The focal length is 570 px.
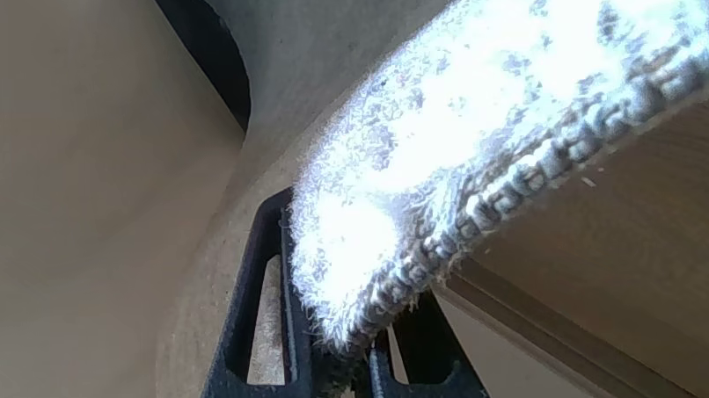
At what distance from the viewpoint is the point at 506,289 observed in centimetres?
76.1

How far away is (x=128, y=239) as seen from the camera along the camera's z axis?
40.8 centimetres

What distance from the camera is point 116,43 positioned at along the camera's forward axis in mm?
317

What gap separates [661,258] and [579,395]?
304 mm

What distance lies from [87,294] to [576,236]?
0.44 meters

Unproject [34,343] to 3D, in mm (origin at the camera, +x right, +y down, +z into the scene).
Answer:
(-231, 105, 378)

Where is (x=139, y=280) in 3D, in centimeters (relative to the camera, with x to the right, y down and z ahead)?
(-17.6, 6.7, 44.3)

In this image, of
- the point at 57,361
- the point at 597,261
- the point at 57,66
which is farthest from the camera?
the point at 597,261

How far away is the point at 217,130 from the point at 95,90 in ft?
0.41

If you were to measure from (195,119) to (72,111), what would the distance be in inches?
4.16

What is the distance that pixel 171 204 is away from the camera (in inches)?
16.92

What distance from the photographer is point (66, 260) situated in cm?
36.6

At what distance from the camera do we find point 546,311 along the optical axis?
0.74 meters

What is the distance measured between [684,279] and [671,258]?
27mm

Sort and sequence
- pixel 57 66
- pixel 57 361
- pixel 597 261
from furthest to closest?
1. pixel 597 261
2. pixel 57 361
3. pixel 57 66

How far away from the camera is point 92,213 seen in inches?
14.36

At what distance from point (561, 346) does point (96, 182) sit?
58.5 centimetres

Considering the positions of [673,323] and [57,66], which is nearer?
[57,66]

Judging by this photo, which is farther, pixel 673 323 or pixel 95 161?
pixel 673 323

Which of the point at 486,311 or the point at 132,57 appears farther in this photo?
the point at 486,311

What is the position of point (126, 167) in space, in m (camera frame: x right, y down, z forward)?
(-0.156, -0.022, 0.371)

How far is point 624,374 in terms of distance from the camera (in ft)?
2.30

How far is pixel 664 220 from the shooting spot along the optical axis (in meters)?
0.45
